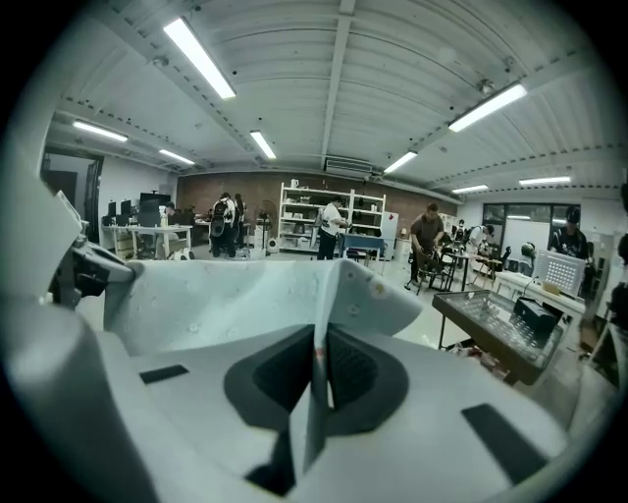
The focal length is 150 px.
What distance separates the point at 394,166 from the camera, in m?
3.03 m
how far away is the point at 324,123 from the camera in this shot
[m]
2.32 m
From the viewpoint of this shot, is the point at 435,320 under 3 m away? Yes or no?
yes
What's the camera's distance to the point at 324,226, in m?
2.82 m
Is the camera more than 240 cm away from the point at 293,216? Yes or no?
yes
